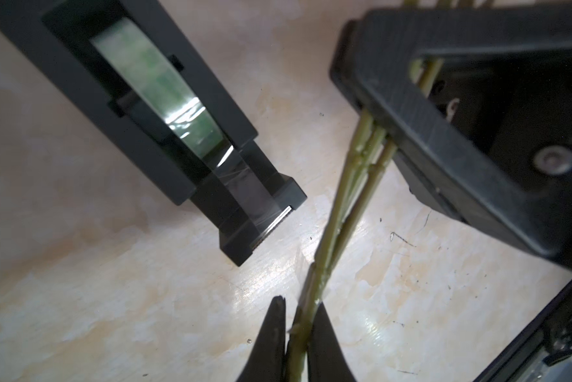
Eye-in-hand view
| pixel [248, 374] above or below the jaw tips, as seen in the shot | below |
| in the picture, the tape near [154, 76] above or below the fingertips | above |
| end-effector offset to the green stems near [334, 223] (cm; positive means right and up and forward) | [1.3, 4.7, -0.6] |
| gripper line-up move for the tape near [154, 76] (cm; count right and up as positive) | [-4.3, 8.6] |
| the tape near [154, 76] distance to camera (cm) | 6.8 |
